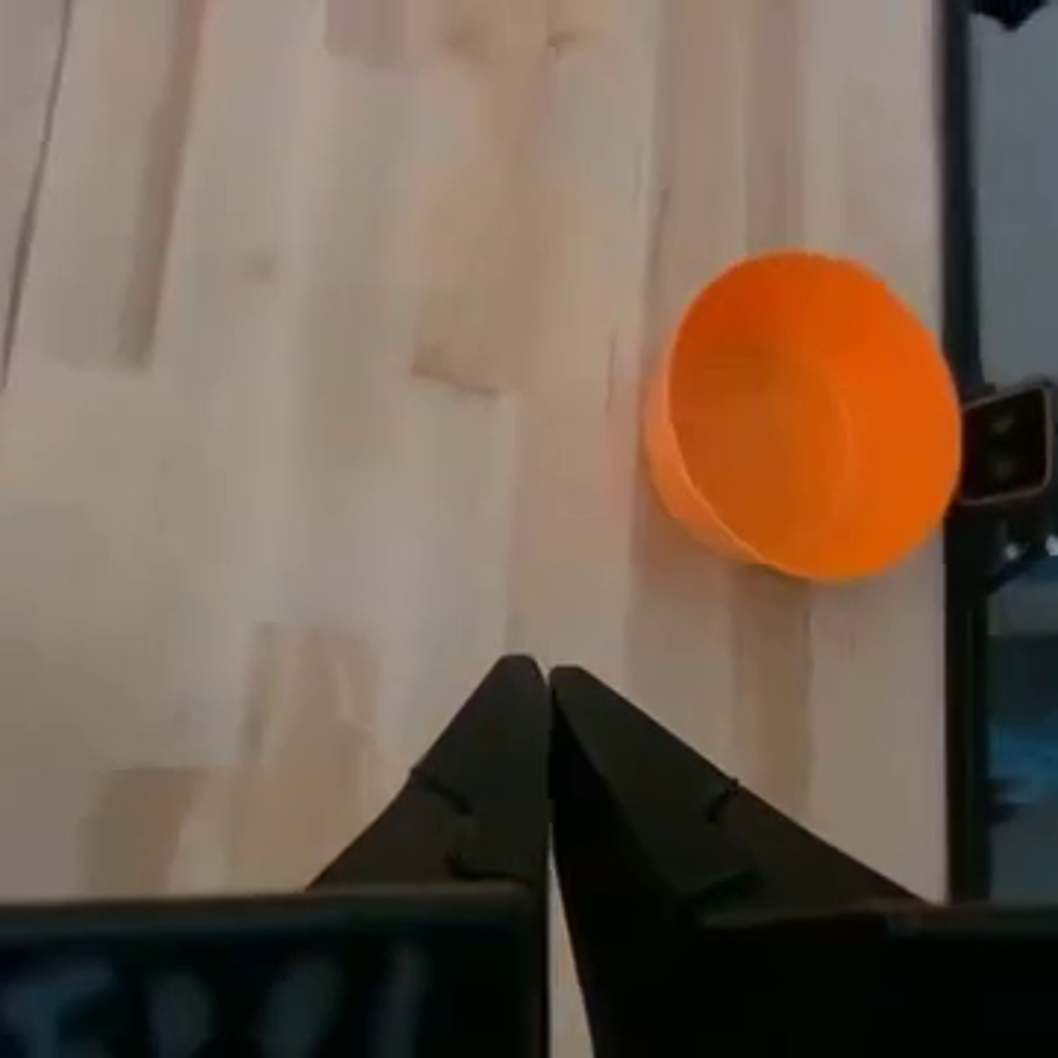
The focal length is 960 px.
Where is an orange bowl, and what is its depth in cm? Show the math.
Location: (803, 436)
Edges: (770, 566), (845, 263)
Size in pixels = √((845 − 770)² + (566 − 263)²) = 312 px
Actual size ≈ 11.4 cm
Distance from the camera = focal length × actual size / size in pixels = 960 × 11.4 / 312 = 35.1 cm
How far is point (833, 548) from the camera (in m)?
0.356
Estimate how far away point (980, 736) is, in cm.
38.1
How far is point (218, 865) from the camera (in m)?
0.301
